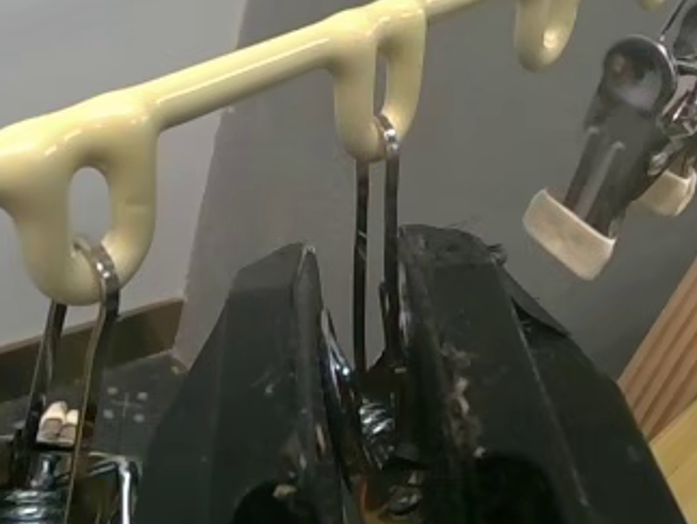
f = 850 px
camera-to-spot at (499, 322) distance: 8 cm
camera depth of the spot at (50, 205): 8 cm
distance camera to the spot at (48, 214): 8 cm
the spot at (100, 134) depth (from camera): 8 cm
